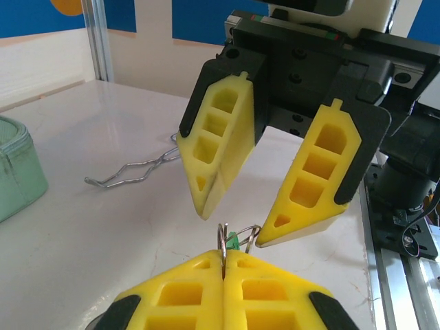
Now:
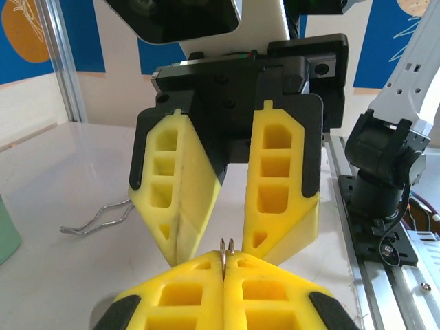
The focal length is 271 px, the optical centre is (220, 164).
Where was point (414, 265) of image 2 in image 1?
[432, 258]
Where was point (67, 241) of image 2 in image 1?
[89, 192]
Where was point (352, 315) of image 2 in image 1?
[362, 297]
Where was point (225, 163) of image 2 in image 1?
[265, 125]
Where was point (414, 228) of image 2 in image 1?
[437, 224]
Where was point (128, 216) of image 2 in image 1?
[149, 175]
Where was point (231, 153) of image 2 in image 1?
[273, 117]
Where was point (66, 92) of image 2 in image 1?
[95, 49]
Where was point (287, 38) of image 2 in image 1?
moved
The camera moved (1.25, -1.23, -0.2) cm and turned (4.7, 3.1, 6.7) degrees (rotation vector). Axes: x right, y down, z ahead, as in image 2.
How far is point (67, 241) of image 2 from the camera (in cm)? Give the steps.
Match in image 1: (89, 192)
Lens distortion: small
Corrected for the turn = (89, 192) rotated by (-4.7, -3.1, -6.7) degrees = (74, 233)
Disparity in y = 233 - 241 = -8 px, too small to triangulate
Depth by eye ≈ 36.0 cm
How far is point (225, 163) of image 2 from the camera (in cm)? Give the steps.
Match in image 1: (265, 125)
Lens distortion: small
Corrected for the turn = (265, 125) rotated by (-4.7, -3.1, -6.7) degrees = (246, 144)
Disparity in x = 246 - 225 = 21 px
Pixels from centre = 246 - 220 = 26 px
Depth = (focal length × move right - pixels from centre × move ahead) / disparity = (271 × 1.25 - 26 × (-0.2)) / 21 = (338.75 - (-5.2)) / 21 = 343.95 / 21 = 16.4 cm
